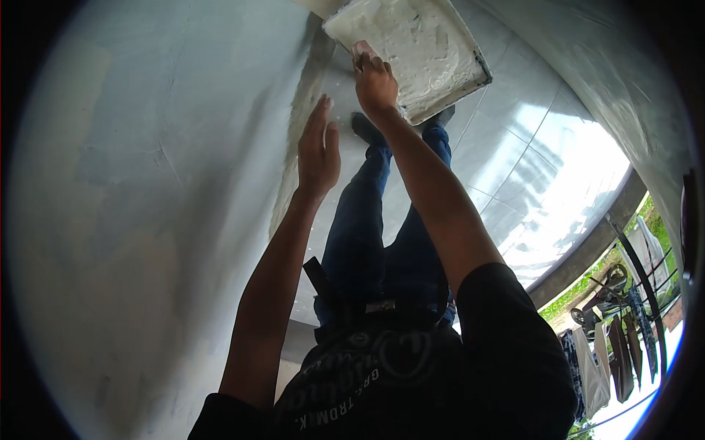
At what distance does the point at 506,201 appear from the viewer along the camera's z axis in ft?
3.76

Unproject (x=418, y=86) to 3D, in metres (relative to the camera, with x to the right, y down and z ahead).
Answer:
(0.164, -0.344, 0.461)

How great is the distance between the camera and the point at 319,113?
1.012ft

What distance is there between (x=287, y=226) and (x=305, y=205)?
4.1cm

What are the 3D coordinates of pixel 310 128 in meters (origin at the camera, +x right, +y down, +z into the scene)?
(-0.062, -0.145, 0.311)

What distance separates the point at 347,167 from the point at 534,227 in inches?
79.09

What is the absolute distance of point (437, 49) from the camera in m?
0.38

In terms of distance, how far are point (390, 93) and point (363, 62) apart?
0.296ft

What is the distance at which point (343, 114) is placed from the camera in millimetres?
957

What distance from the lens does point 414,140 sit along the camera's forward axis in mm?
336

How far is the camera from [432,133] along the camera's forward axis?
2.714ft

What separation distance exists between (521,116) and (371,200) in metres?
0.96

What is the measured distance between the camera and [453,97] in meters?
0.47

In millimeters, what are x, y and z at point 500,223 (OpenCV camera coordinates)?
(968, -13, 1246)

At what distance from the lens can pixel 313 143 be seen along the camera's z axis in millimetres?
305

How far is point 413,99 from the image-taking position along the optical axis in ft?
1.61

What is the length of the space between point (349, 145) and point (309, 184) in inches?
31.10
